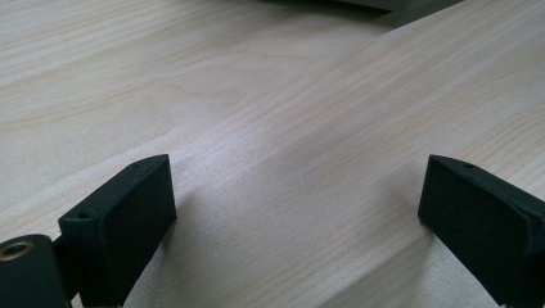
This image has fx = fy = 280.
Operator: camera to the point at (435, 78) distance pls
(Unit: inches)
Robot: roughly 6.3 in
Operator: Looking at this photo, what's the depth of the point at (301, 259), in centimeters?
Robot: roughly 11.2 cm
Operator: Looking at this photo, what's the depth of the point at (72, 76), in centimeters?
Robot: roughly 16.1 cm
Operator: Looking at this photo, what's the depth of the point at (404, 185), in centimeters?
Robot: roughly 12.9 cm
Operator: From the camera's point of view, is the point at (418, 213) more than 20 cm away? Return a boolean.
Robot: false
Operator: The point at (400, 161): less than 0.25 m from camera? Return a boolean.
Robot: true
